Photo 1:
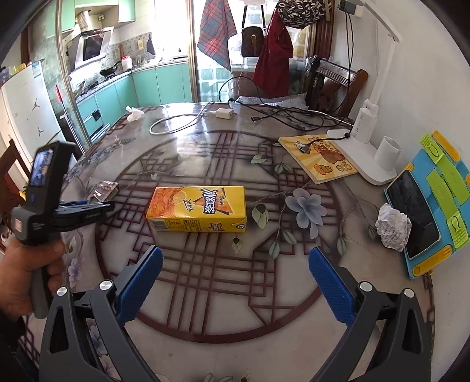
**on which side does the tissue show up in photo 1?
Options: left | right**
left

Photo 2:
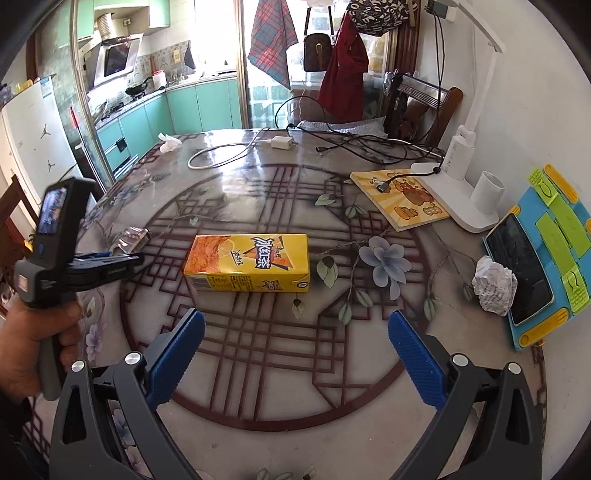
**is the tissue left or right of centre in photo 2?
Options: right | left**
left

